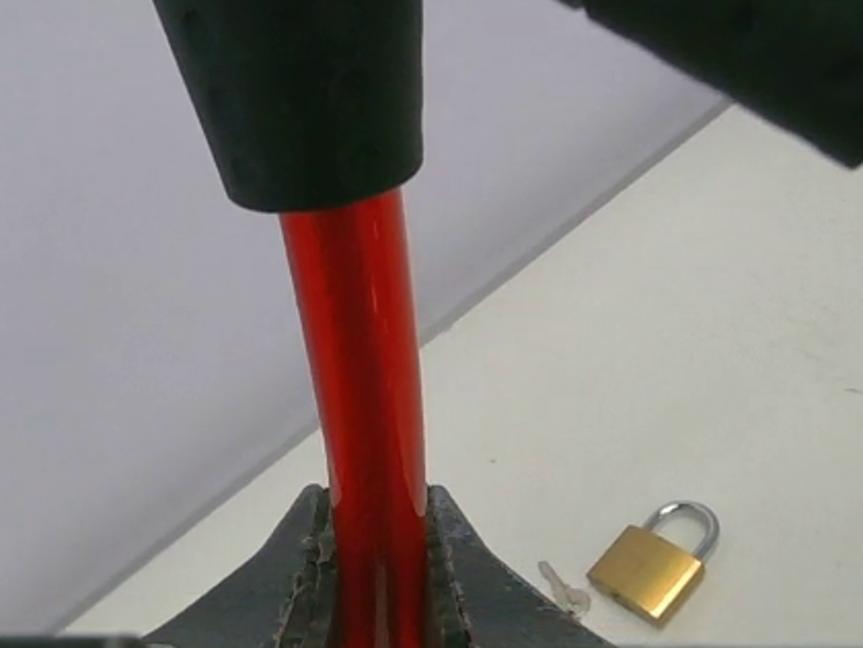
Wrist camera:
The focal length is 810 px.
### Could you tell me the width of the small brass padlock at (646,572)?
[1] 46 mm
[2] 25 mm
[1]

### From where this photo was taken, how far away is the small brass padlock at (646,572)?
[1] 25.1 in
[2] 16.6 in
[2]

